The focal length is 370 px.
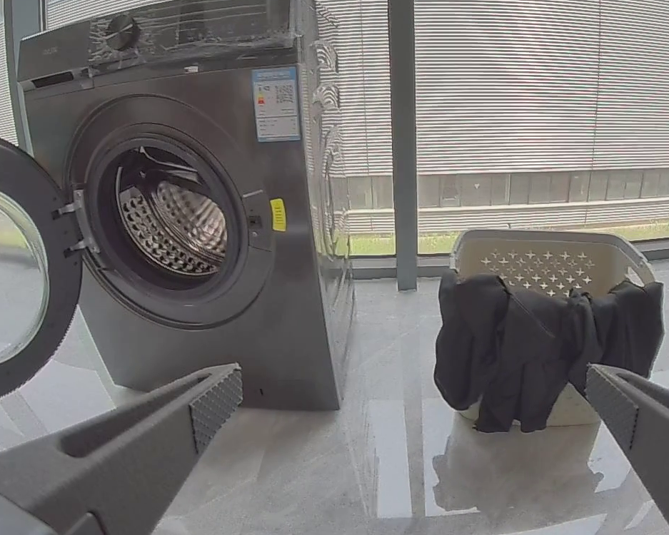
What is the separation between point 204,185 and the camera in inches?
24.44

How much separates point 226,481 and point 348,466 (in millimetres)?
238

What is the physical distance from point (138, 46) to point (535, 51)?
109.4cm

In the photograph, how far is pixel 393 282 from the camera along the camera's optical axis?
1294 millimetres

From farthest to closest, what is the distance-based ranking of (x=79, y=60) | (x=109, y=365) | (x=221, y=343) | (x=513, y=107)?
(x=513, y=107)
(x=109, y=365)
(x=221, y=343)
(x=79, y=60)

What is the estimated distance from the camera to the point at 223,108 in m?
0.530

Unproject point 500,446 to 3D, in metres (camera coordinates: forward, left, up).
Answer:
(0.686, -0.314, -0.375)

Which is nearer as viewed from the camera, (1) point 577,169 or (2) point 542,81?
(2) point 542,81

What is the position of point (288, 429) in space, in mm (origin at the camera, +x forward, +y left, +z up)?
(811, 106, -353)

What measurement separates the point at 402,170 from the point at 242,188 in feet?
1.919

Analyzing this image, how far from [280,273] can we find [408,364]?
0.459m

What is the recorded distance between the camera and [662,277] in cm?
101.9

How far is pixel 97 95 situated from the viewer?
1.807ft

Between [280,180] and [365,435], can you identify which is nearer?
[280,180]

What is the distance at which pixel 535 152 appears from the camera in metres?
1.084

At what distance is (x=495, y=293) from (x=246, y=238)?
42.2cm

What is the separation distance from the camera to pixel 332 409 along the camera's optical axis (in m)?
0.820

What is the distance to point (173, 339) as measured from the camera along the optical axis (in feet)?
2.566

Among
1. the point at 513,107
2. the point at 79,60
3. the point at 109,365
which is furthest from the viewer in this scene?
the point at 513,107

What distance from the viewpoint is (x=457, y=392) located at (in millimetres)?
628

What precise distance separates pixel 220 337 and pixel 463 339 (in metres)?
0.466

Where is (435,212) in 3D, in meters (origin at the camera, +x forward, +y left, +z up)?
(1.248, -0.350, 0.184)

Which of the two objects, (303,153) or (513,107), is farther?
(513,107)
